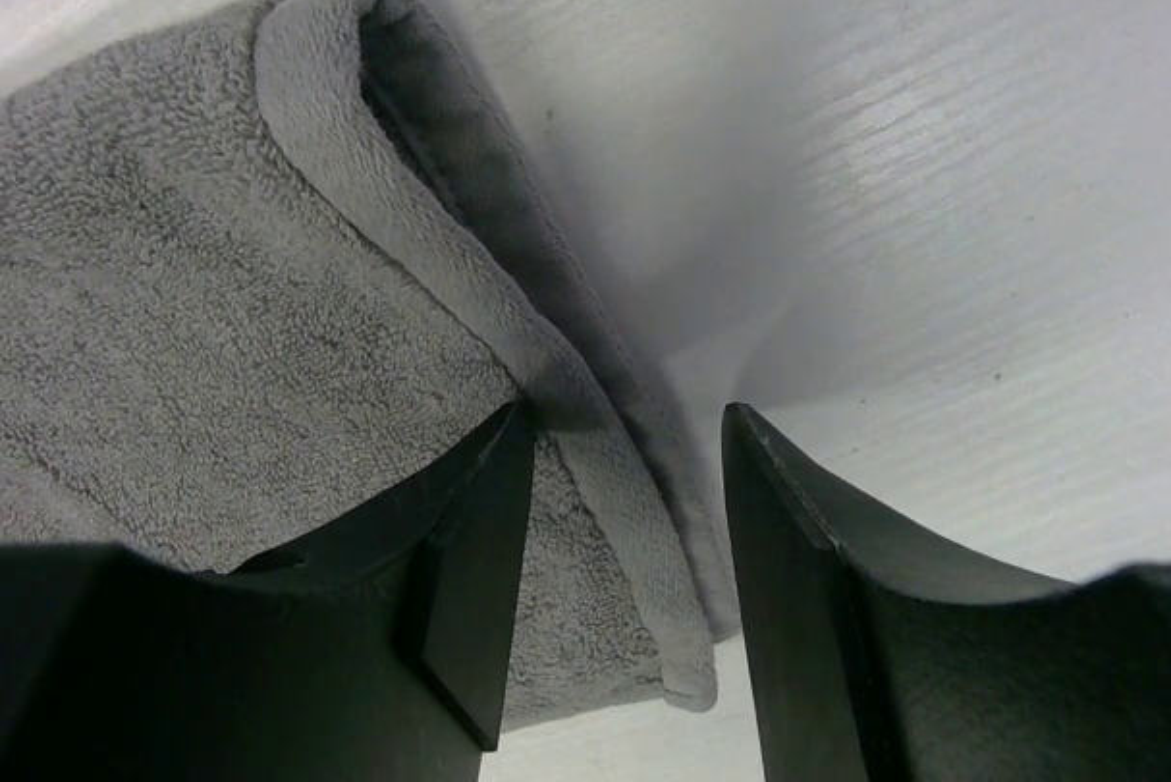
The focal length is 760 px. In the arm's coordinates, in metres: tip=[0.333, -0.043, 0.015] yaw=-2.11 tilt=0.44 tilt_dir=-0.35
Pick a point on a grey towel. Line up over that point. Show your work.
Grey towel: at (284, 261)
Where the gripper would land: (625, 422)
Gap right in the image ≈ -0.060 m
Gap up in the image ≈ 0.034 m
Image right, in the arm's axes = (cos(yaw), sin(yaw)) = (cos(-2.11), sin(-2.11)) = (-0.513, -0.858)
Image up, in the arm's axes = (-sin(yaw), cos(yaw)) = (0.858, -0.513)
Move = gap right * image right + gap up * image up = -0.060 * (-0.513, -0.858) + 0.034 * (0.858, -0.513) = (0.060, 0.034) m
Goal = tip + move = (0.333, -0.043) + (0.060, 0.034) = (0.393, -0.009) m
Distance to move = sqrt(0.060^2 + 0.034^2) = 0.069 m
Lined up to begin with (within 0.02 m)? 0.069 >= 0.02, so no
